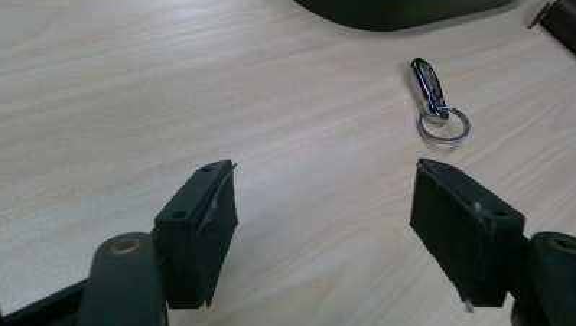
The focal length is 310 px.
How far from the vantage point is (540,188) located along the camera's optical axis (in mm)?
191

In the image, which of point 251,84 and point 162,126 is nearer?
point 162,126

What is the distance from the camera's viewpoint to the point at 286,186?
149mm

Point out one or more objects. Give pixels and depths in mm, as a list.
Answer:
- key clip (433, 97): 195 mm

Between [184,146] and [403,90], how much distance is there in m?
0.141

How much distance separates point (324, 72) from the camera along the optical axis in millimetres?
190

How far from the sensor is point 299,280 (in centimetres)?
13.0

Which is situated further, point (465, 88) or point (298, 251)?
point (465, 88)

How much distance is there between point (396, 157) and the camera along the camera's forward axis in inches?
6.81

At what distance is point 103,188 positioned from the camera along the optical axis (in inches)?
5.04

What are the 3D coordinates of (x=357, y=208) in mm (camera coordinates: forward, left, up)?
(152, -34, -22)

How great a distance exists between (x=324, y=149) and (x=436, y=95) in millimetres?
90

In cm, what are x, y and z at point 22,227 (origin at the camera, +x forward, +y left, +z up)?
(11.5, 9.7, -2.3)

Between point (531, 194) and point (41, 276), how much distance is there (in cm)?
24.8

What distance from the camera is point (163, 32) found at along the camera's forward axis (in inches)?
6.82

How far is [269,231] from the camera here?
0.447ft

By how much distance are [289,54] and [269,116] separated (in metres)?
0.050

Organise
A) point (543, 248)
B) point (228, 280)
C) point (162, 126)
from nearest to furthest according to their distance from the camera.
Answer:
point (543, 248) → point (228, 280) → point (162, 126)
